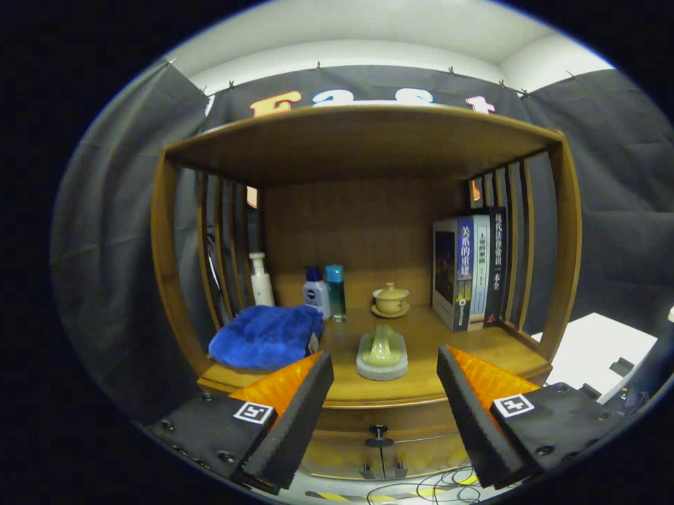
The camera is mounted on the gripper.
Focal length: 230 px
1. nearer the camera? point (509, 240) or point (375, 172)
point (509, 240)
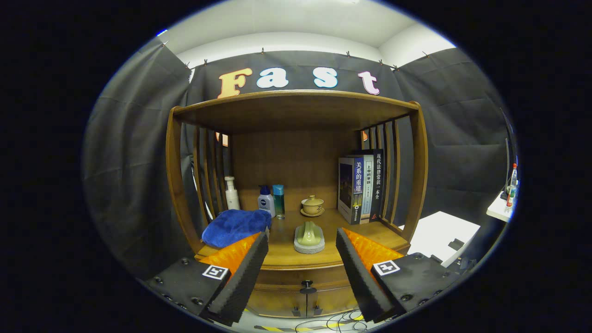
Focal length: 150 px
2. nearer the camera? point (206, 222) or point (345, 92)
point (345, 92)
